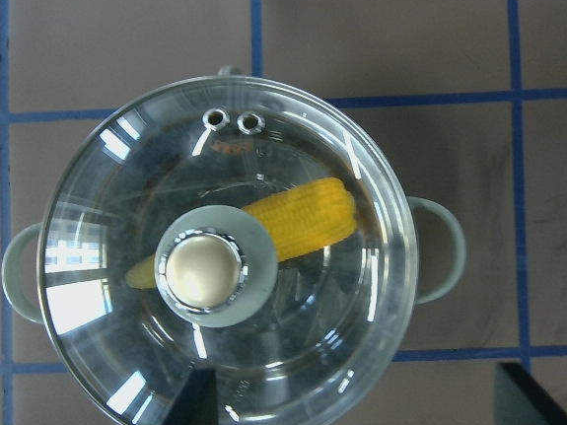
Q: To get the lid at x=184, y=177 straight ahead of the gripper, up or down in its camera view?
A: up
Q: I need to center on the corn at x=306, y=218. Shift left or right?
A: left
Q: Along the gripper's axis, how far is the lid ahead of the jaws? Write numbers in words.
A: two hundred ten millimetres
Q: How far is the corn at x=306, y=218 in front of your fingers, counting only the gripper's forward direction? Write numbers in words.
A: one hundred seventy-one millimetres
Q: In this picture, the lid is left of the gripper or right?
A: left
